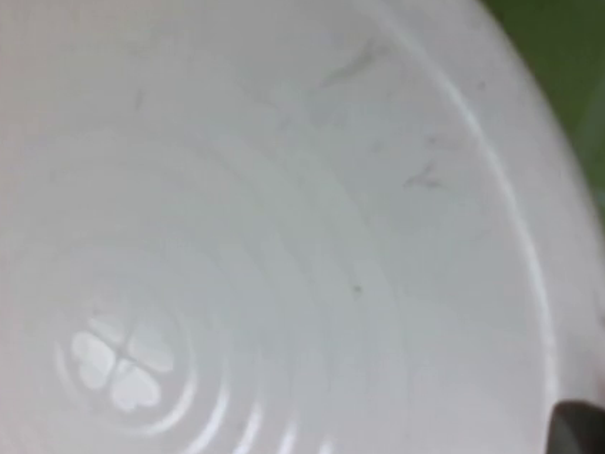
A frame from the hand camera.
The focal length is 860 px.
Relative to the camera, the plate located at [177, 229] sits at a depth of 16.6 cm.
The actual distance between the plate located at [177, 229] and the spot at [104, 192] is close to 1.7 cm.
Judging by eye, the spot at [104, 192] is 16.9 cm from the camera.
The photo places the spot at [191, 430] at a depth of 17.4 cm.
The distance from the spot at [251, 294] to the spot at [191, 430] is 3.3 cm.
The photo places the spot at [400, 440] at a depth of 16.0 cm.
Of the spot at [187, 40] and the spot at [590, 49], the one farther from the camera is the spot at [590, 49].
